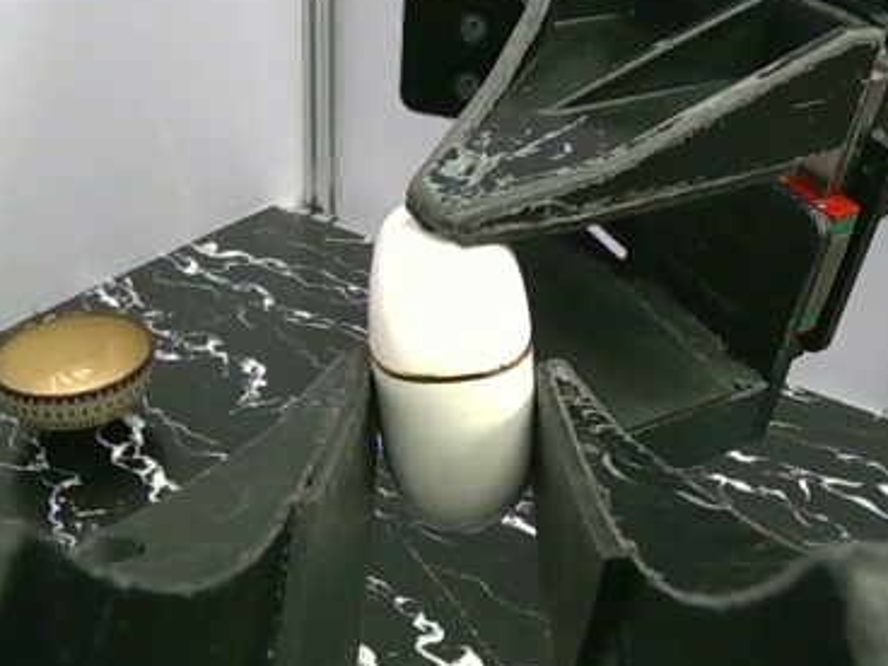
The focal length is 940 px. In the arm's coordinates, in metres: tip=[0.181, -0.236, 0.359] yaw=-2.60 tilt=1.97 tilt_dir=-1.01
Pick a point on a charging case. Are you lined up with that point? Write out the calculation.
Charging case: pixel (450, 375)
Where the gripper would land, going straight down: (452, 384)
Offset right in the image: about -0.001 m
Offset up in the image: about -0.021 m
Image right, in the arm's axes = (cos(yaw), sin(yaw)) = (cos(-2.60), sin(-2.60)) = (-0.857, -0.516)
Image up, in the arm's axes = (-sin(yaw), cos(yaw)) = (0.516, -0.857)
Move = offset right * image right + offset up * image up = -0.001 * (-0.857, -0.516) + (-0.021) * (0.516, -0.857) = (-0.010, 0.019) m
New position = tip + move = (0.181, -0.236) + (-0.010, 0.019) = (0.171, -0.217) m
Distance to move = sqrt((-0.010)^2 + 0.019^2) = 0.021 m
Lined up (within 0.02 m)? 0.021 >= 0.02, so no
